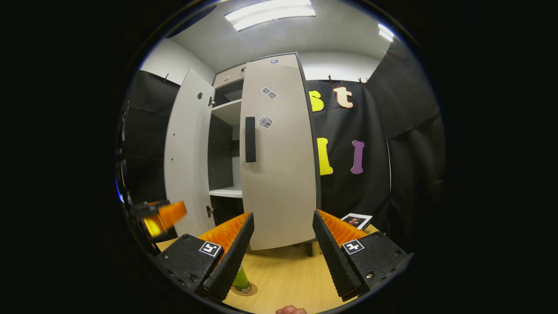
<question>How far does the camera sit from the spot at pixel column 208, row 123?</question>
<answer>22.6 inches</answer>
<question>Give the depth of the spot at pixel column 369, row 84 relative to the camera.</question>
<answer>45.3 inches</answer>
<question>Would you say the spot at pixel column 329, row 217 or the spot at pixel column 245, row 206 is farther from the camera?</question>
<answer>the spot at pixel column 245, row 206</answer>
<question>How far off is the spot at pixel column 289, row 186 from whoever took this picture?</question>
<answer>15.7 inches</answer>
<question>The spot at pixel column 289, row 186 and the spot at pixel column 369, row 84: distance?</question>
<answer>67.2 inches</answer>
